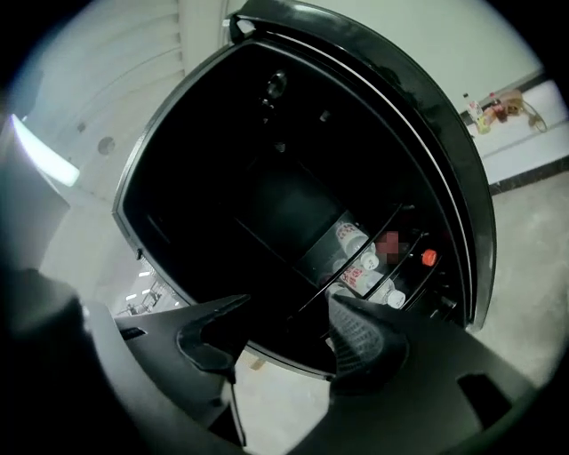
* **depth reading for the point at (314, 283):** 0.46 m
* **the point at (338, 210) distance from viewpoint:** 0.45 m
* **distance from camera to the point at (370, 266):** 0.25 m
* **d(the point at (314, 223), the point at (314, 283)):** 0.22 m
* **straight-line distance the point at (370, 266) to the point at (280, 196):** 0.34 m
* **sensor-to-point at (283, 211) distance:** 0.46 m
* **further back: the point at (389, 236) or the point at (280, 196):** the point at (280, 196)
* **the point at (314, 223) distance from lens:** 0.45 m
